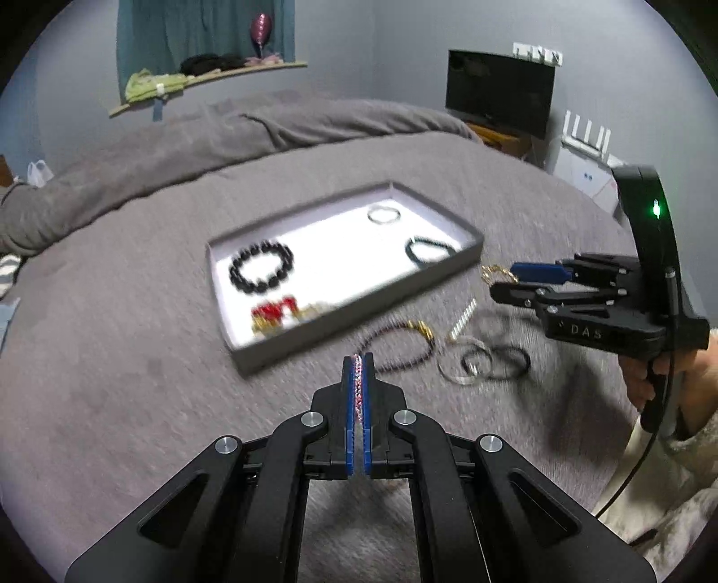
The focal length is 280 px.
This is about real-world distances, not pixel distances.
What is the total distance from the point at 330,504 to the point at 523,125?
1.702 m

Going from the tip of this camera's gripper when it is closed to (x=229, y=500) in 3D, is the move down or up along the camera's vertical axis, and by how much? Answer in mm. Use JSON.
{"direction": "down", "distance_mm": 17}

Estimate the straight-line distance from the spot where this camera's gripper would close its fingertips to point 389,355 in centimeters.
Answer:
10.5

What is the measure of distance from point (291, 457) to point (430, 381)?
6.55 inches

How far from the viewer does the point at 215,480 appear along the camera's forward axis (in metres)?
0.052

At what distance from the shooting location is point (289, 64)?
1.609 m

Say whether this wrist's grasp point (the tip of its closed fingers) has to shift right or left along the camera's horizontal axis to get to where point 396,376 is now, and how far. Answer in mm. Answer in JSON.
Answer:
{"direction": "right", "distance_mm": 30}

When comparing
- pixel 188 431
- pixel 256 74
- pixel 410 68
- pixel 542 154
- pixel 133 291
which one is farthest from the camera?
pixel 410 68

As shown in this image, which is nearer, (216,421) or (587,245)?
(216,421)

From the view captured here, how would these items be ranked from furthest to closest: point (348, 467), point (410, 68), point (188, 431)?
point (410, 68) > point (188, 431) > point (348, 467)

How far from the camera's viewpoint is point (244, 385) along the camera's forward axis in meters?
0.213

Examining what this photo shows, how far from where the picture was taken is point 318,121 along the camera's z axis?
26.67 inches

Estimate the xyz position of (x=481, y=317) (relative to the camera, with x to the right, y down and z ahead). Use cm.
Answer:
(12.1, 2.0, 25.4)

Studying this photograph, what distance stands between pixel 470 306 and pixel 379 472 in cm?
22.5

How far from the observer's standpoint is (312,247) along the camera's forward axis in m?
0.344

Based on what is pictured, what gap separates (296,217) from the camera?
364 millimetres

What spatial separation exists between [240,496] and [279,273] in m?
0.262

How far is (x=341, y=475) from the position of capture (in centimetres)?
6.7

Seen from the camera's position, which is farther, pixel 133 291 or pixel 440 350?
pixel 133 291

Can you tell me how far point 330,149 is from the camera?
2.166 ft

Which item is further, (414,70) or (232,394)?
(414,70)

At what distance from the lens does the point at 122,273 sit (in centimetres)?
31.7

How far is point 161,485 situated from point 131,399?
9.8 centimetres

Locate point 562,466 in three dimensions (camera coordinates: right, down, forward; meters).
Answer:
(0.161, 0.134, 0.142)

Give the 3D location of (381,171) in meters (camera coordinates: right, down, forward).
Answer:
(0.047, -0.261, 0.534)

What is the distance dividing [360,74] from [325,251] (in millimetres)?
2563

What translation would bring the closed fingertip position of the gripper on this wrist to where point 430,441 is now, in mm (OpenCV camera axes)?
(20, 6, -63)
